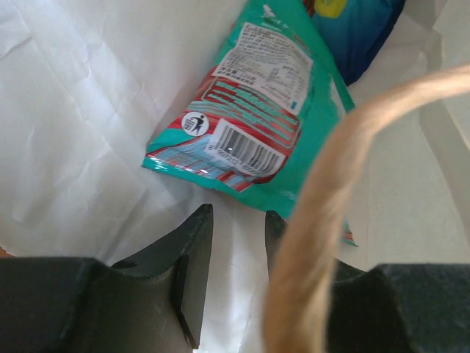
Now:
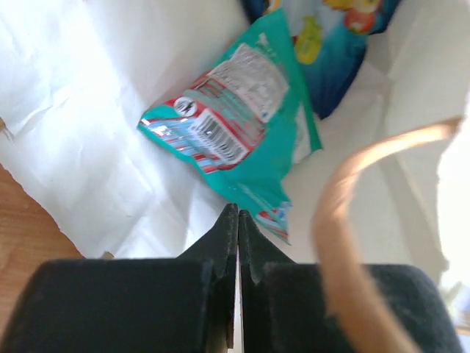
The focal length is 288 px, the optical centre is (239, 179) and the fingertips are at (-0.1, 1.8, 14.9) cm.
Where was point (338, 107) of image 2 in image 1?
[369, 70]
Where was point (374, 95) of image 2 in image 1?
[414, 54]
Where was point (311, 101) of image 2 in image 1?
[337, 67]
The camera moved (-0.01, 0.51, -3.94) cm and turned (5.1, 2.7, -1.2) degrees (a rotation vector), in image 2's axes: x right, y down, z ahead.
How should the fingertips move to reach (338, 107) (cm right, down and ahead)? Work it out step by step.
Match in image 1: (369, 70)
Lens distortion: small
Corrected for the turn = (369, 70) rotated by (-5.1, -2.7, 1.2) degrees = (351, 103)
Parallax in x = 351 - 338 = 13 px
Pixels from centre = 351 - 239 = 112 px
Depth = (focal length * move right - pixels from centre * move ahead) / parallax = (288 * (-0.01) - 112 * (-3.94)) / 13 = (-2.88 - (-441.28)) / 13 = 438.4 / 13 = 33.7 cm
Right of the camera = (x - centre x) * depth / focal length = (338 - 239) * 33.7 / 288 = 11.6 cm
Down from the camera = (y - centre y) * depth / focal length = (107 - 179) * 33.7 / 288 = -8.4 cm
Offset = (right, down, depth) - fingertips = (11.6, -8.4, 33.7) - (-0.1, 1.8, 14.9) = (11.7, -10.2, 18.8) cm
Would the fingertips close on that exact spot? no
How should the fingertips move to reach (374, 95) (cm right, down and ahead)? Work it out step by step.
Match in image 1: (414, 54)
Lens distortion: small
Corrected for the turn = (414, 54) rotated by (-5.1, -2.7, 1.2) degrees = (393, 90)
Parallax in x = 393 - 374 = 19 px
Pixels from centre = 393 - 239 = 154 px
Depth = (focal length * move right - pixels from centre * move ahead) / parallax = (288 * (-0.01) - 154 * (-3.94)) / 19 = (-2.88 - (-606.76)) / 19 = 603.88 / 19 = 31.8 cm
Right of the camera: about 15.0 cm
Down from the camera: about -9.4 cm
Offset = (right, down, depth) - fingertips = (15.0, -9.4, 31.8) - (-0.1, 1.8, 14.9) = (15.1, -11.2, 16.9) cm
Would the fingertips close on that exact spot? no
